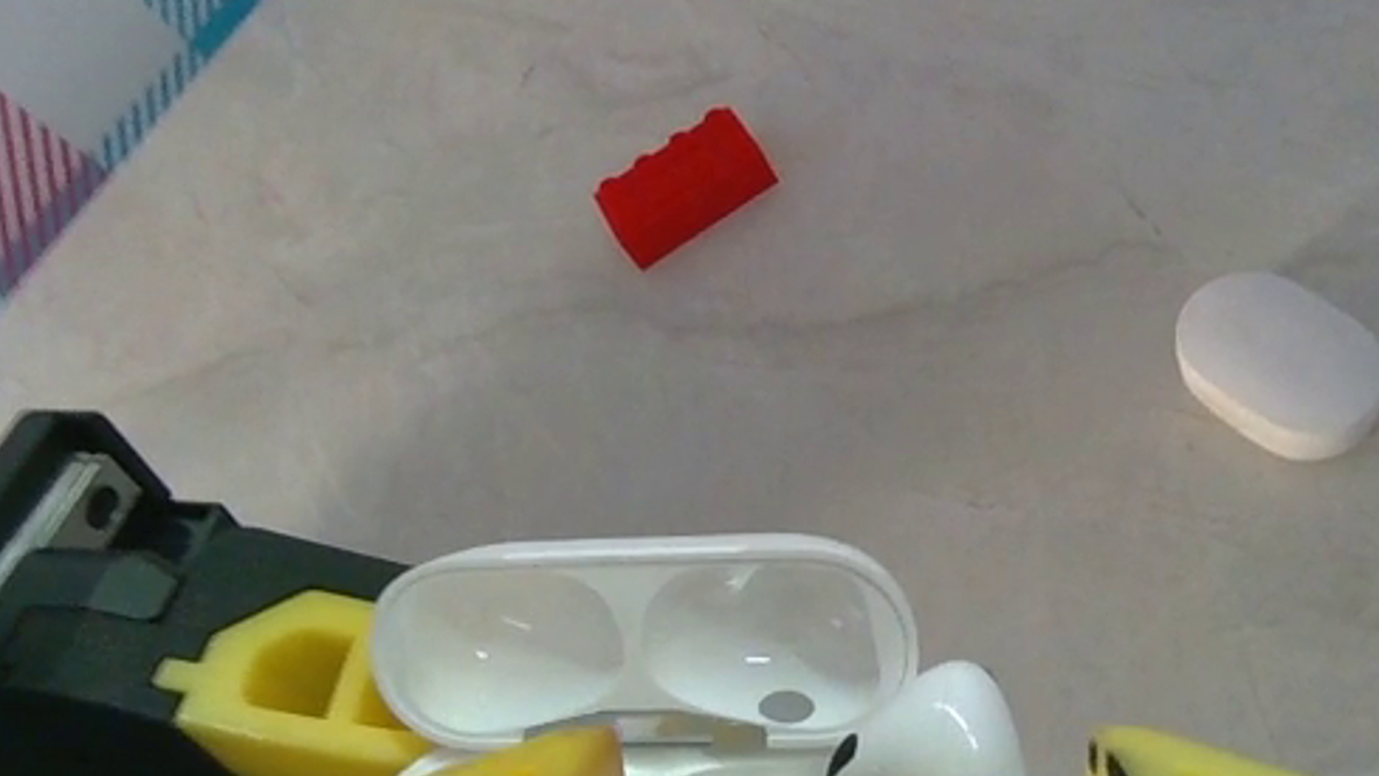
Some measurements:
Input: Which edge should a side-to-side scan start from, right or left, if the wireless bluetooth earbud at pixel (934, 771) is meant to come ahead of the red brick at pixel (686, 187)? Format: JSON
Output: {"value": "right"}
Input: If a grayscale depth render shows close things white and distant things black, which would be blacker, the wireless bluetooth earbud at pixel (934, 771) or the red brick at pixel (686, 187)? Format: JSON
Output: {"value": "the red brick"}
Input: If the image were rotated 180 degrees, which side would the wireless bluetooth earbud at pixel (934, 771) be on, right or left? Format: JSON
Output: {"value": "left"}
